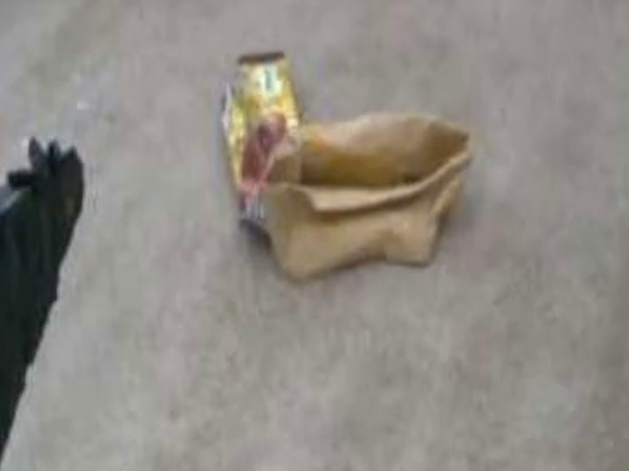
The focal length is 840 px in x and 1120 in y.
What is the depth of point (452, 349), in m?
0.644
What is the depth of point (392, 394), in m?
0.620
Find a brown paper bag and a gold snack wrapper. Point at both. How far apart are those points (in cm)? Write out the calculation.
Brown paper bag: at (363, 188), depth ≈ 71.5 cm
Gold snack wrapper: at (260, 97), depth ≈ 83.7 cm
Difference across the image ≈ 12.4 cm
Depth difference = 83.7 - 71.5 = 12.2 cm
Straight-line distance = √(difference across the image² + depth difference²) = √(12.4² + 12.2²) = 17.4 cm
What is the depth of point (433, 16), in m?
0.970
